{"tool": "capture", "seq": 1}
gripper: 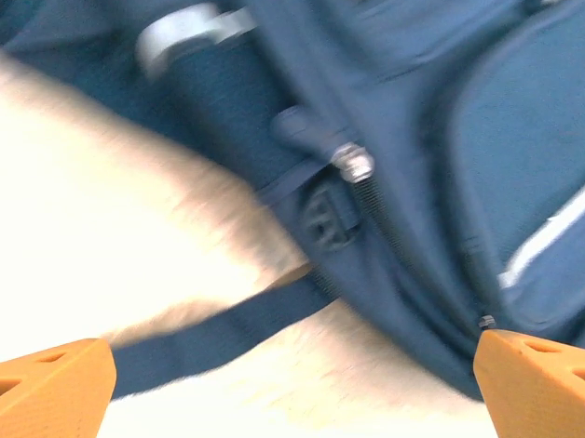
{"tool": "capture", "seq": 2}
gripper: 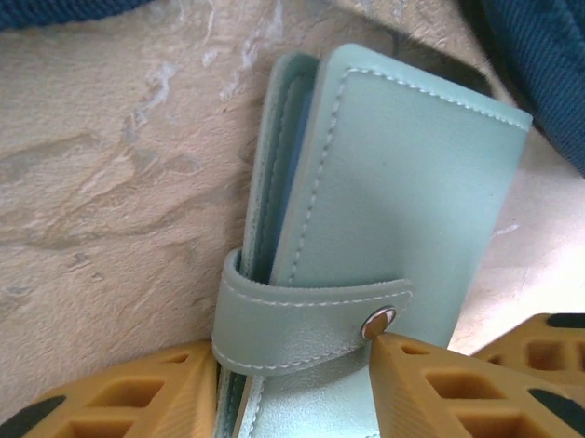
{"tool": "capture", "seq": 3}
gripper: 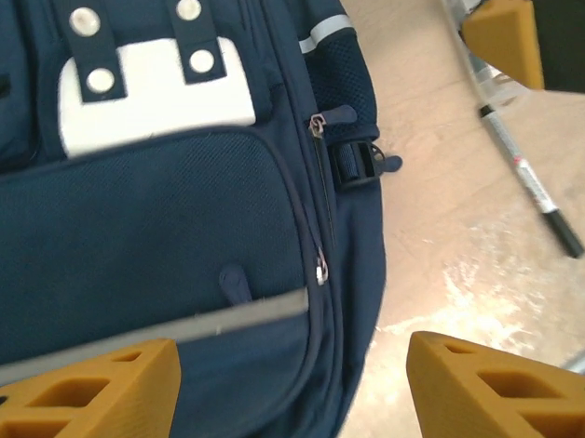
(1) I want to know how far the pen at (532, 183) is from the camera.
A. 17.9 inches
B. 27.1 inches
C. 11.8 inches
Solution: C
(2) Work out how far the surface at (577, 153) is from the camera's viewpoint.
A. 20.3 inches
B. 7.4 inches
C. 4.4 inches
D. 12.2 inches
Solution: D
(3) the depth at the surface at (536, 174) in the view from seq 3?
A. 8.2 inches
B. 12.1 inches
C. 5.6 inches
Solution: B
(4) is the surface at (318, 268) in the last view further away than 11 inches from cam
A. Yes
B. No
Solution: B
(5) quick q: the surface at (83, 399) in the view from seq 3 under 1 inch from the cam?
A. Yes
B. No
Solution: B
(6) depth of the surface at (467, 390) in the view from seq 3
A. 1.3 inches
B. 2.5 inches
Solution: B
